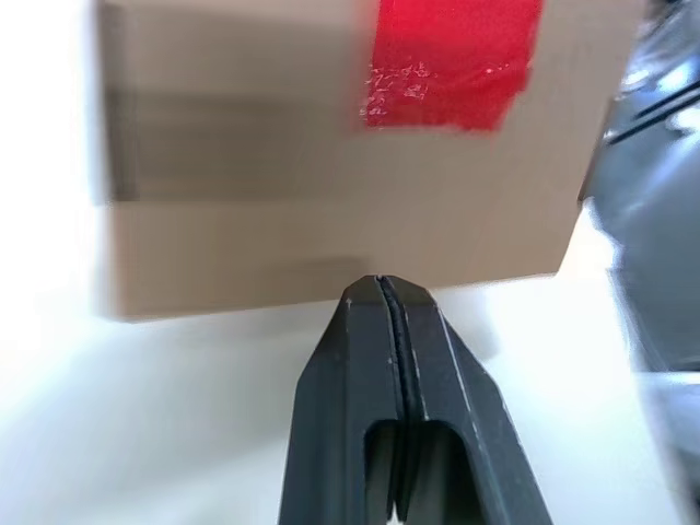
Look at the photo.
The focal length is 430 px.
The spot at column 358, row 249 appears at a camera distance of 10.2 centimetres.
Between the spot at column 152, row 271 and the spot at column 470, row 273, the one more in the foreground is the spot at column 152, row 271.
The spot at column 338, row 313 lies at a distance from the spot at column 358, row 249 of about 3.0 centimetres.
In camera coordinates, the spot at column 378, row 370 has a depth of 6.2 centimetres.
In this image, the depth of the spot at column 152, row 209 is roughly 8.5 centimetres.
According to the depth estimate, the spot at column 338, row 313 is 7.4 centimetres from the camera.
